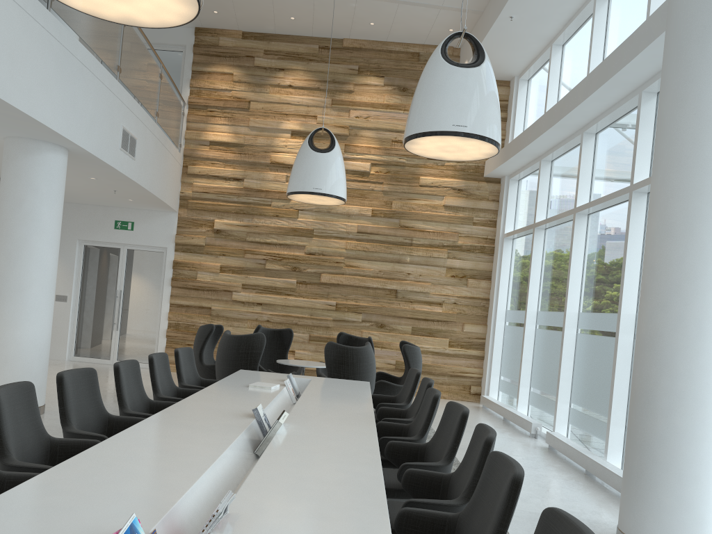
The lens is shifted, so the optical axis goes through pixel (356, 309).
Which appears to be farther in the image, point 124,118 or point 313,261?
point 313,261

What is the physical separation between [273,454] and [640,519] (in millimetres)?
2807

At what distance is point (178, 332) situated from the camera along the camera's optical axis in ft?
39.2

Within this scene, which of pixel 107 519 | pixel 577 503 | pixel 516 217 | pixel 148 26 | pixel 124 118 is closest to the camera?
pixel 107 519

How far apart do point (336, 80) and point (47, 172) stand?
21.3ft

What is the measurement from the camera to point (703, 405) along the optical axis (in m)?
4.27

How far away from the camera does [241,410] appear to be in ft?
15.0

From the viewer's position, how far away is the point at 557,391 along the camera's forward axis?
328 inches

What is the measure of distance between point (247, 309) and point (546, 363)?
18.6 ft

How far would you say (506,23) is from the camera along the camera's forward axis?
31.2ft

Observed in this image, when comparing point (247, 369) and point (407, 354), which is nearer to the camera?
point (247, 369)

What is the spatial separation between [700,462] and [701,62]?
280 centimetres

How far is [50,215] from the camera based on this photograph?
22.9ft

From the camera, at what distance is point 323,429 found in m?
4.16

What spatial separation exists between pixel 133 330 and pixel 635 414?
9.98 metres

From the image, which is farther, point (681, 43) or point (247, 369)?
point (247, 369)

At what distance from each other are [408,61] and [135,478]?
35.4 ft

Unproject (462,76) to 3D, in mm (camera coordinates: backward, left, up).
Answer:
(-5214, -902, 1975)

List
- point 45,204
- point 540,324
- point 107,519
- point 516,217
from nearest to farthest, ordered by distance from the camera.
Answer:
point 107,519 → point 45,204 → point 540,324 → point 516,217

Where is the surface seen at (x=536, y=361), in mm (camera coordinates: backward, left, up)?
(-9701, -2839, -821)

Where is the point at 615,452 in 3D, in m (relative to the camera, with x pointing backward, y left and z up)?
(-6.71, -2.82, -1.55)

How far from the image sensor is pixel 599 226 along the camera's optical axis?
311 inches

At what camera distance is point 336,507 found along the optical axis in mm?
2566
